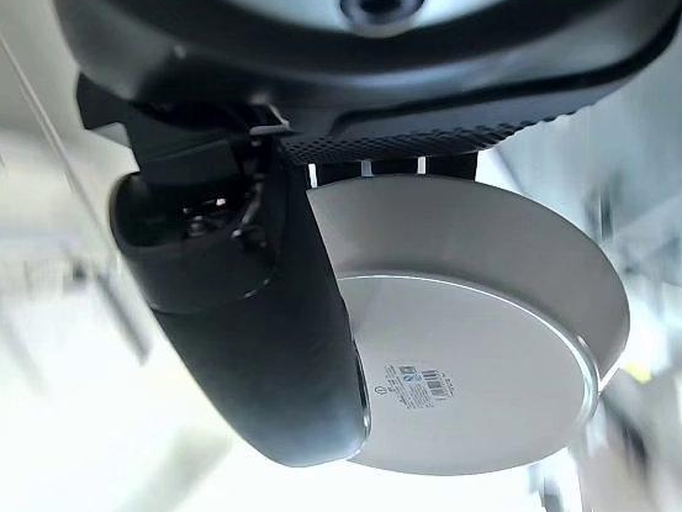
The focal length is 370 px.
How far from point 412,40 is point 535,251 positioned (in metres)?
0.09

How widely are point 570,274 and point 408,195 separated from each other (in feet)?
0.19

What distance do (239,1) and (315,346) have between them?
0.06 m

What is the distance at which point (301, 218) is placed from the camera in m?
0.07

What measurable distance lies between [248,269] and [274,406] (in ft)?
0.11

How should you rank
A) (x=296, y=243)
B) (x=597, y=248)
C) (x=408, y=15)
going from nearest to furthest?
(x=408, y=15), (x=296, y=243), (x=597, y=248)

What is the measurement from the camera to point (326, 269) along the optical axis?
72mm

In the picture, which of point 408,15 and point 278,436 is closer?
point 408,15

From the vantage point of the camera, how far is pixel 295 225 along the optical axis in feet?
0.21

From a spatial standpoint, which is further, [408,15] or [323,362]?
[323,362]

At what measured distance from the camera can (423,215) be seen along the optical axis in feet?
0.36

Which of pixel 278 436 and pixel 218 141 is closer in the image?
pixel 218 141

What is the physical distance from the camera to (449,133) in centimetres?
7.1

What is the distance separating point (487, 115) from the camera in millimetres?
58

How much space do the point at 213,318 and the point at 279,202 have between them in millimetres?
22

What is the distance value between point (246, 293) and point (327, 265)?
0.02 m

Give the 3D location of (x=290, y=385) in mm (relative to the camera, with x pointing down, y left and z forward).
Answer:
(26, 10, 74)

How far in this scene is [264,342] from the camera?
6.7 cm

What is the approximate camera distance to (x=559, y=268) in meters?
0.12

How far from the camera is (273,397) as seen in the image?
2.96 inches

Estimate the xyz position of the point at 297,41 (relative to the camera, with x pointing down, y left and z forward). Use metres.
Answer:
(-0.025, 0.005, 0.044)

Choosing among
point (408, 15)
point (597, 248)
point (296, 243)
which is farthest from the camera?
point (597, 248)

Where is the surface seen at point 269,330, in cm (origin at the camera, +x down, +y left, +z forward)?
(1.3, 1.3, 6.6)
